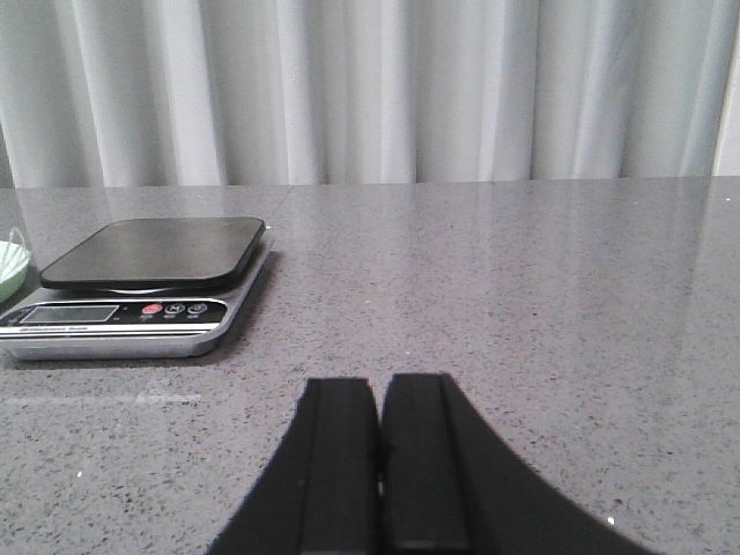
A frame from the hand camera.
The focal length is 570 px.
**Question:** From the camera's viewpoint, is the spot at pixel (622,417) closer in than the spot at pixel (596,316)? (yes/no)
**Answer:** Yes

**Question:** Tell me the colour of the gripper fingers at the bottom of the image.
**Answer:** The gripper fingers are black.

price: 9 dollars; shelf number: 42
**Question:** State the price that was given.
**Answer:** The price given is 9 dollars.

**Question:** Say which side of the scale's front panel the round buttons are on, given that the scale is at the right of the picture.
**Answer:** The scale is actually at the left of the picture, and its round buttons are on the right part of its front panel.

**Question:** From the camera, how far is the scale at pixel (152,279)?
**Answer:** About 38.2 centimeters.

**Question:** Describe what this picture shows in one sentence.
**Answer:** A digital scale with a dark top sits on the left of a speckled grey surface, with a pale green object partly visible at the left edge, a whitish curtain behind, and dark gripper fingers in the foreground.

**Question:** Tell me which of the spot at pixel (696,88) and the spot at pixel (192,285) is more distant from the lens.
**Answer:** The spot at pixel (696,88) is the more distant one.

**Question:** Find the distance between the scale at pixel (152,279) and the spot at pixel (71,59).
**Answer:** 54.5 centimeters

